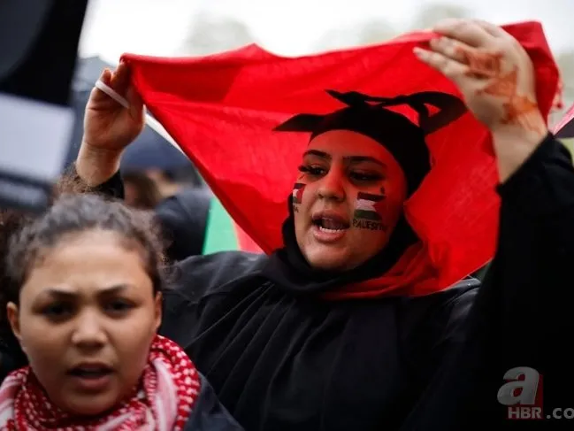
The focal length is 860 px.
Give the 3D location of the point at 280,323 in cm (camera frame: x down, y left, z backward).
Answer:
(25, 1, -197)

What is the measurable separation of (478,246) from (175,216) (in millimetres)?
1356

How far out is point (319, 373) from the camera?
5.96 ft

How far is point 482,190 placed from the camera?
198 cm

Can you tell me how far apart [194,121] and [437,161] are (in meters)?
0.67

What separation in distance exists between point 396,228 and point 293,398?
49 centimetres

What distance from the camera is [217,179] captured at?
236 cm

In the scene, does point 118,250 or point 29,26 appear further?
point 118,250

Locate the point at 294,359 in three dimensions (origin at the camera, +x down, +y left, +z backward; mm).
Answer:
(313, -17, -1867)

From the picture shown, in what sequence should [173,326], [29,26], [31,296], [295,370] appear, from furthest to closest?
[173,326] → [295,370] → [31,296] → [29,26]

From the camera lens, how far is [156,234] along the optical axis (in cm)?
189

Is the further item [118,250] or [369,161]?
[369,161]

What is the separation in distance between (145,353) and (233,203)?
33.9 inches

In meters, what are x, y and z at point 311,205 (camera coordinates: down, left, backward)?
(-0.02, -0.06, -2.03)

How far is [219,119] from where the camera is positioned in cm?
233

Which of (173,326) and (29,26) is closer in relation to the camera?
(29,26)

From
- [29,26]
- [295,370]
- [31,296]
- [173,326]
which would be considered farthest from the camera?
[173,326]

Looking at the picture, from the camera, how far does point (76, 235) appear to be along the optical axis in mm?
1577

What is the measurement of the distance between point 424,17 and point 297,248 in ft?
30.0

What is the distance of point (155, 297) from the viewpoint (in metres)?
1.64

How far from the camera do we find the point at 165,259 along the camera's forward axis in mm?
2107

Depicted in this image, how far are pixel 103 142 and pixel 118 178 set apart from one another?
0.36 feet

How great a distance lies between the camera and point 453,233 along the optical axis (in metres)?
2.02
